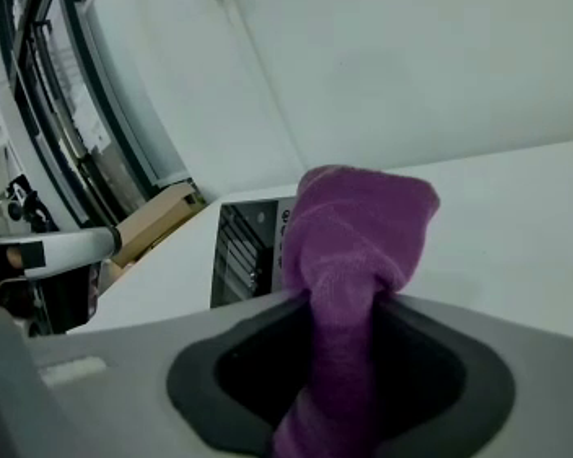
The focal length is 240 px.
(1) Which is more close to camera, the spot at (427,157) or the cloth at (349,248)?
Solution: The cloth at (349,248)
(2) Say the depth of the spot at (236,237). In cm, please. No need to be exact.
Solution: 24cm
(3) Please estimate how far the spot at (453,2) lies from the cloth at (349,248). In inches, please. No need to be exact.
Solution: 18in
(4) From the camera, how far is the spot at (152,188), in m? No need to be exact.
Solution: 1.54m
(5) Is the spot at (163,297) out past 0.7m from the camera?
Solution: No
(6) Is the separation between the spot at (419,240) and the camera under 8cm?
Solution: No
